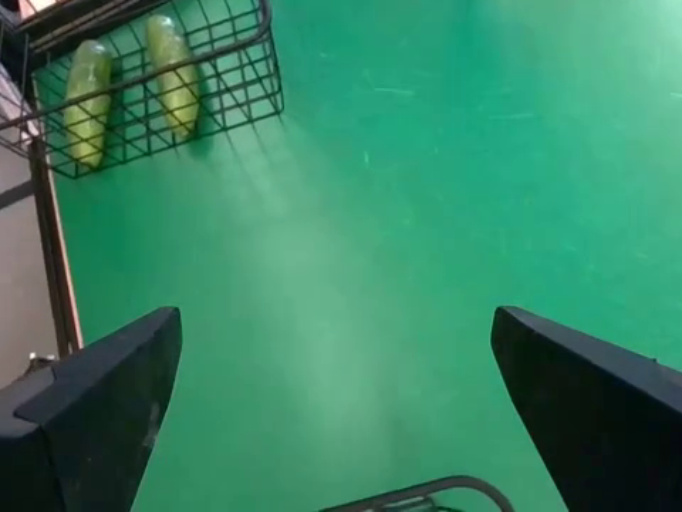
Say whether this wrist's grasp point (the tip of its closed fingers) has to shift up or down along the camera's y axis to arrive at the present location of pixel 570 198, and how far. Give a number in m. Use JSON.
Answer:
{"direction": "up", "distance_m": 0.066}

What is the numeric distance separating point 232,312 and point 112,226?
171 millimetres

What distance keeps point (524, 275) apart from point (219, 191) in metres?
0.289

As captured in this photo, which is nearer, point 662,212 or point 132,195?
point 662,212

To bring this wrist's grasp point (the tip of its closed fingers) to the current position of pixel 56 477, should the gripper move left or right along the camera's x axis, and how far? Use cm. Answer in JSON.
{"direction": "left", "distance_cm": 4.1}

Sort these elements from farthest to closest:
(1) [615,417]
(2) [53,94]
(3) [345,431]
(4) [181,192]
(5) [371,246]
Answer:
(2) [53,94]
(4) [181,192]
(5) [371,246]
(3) [345,431]
(1) [615,417]

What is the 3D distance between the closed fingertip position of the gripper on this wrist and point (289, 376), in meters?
0.281

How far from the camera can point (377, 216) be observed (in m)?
0.414

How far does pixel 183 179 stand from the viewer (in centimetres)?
46.5

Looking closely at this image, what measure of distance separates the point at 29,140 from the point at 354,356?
17.84 inches

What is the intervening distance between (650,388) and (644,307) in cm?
33.1

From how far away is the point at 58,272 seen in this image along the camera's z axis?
0.452m

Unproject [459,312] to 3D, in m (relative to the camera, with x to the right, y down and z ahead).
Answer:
(0.093, 0.044, 0.371)

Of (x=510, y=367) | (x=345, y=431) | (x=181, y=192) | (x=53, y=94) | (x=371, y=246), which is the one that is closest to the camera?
(x=510, y=367)

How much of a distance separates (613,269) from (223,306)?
0.317 meters

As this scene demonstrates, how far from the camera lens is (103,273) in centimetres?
44.2

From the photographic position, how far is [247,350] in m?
0.389

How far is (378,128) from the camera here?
44.8cm

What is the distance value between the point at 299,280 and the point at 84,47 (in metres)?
0.374

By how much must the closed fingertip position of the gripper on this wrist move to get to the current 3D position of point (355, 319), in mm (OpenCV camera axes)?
(9, 34, 273)

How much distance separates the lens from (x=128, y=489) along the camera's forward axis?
3.12 inches

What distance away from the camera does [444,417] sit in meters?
0.346

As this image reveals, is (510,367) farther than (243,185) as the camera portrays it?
No

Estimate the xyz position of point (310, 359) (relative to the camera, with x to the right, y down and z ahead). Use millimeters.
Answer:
(-26, 85, 377)

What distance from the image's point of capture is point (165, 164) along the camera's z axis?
0.478 metres

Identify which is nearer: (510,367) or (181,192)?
(510,367)

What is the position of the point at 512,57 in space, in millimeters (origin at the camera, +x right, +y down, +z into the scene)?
(163, -190, 452)
